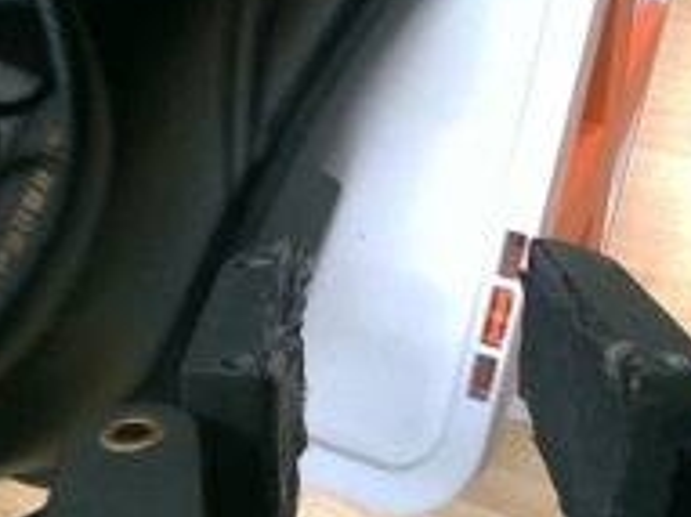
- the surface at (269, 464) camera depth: 74 millimetres.
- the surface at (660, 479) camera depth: 74 millimetres.
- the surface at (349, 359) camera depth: 194 millimetres.
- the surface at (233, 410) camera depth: 72 millimetres.
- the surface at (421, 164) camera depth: 185 millimetres.
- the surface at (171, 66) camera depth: 153 millimetres.
